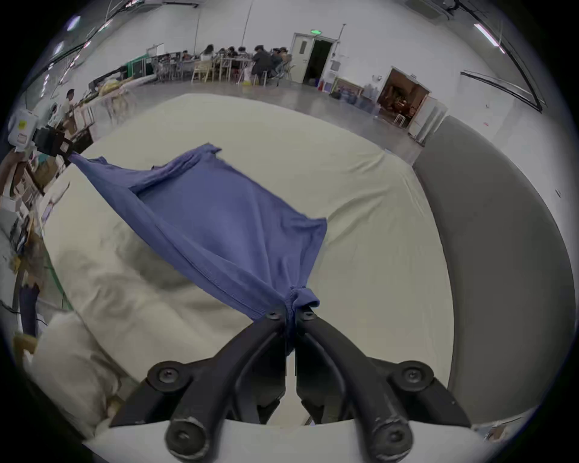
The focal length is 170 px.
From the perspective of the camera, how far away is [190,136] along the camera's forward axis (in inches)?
22.81

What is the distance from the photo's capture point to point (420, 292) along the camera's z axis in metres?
0.388

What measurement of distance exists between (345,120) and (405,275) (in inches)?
144.69

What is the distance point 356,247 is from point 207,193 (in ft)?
1.342

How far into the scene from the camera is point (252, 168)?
524 mm

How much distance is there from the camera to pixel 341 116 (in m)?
3.112

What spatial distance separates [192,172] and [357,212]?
1.679 ft

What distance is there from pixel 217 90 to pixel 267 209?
4.193 m

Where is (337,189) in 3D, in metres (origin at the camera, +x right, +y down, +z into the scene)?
(0.160, -0.142, 0.550)

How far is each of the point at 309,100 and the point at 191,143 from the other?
4.107 meters

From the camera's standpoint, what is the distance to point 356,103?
165.67 inches

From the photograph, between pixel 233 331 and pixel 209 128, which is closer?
pixel 233 331

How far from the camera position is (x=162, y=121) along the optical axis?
2.097 feet

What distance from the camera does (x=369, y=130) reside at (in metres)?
3.055

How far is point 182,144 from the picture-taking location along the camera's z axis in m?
0.537

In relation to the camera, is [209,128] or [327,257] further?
[209,128]

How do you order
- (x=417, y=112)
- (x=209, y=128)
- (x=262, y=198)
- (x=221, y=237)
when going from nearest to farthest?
(x=221, y=237) → (x=262, y=198) → (x=209, y=128) → (x=417, y=112)

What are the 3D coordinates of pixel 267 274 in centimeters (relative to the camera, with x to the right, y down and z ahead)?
(-4.2, 8.3, 32.4)

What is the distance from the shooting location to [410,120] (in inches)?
175.58

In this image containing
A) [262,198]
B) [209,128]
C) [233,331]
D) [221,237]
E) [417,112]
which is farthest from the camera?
[417,112]

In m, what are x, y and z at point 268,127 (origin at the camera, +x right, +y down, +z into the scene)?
(-0.101, -0.511, 0.734)

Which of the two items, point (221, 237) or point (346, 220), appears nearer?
point (221, 237)

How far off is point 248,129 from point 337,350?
838mm
